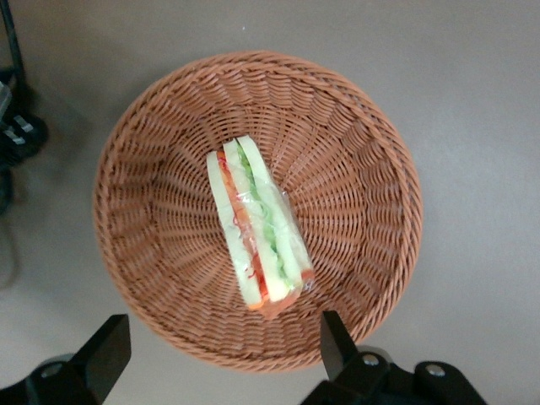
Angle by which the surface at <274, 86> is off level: 60 degrees
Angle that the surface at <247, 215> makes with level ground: 45 degrees
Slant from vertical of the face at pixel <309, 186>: 85 degrees
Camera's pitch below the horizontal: 77 degrees
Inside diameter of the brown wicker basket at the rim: 10.7 inches
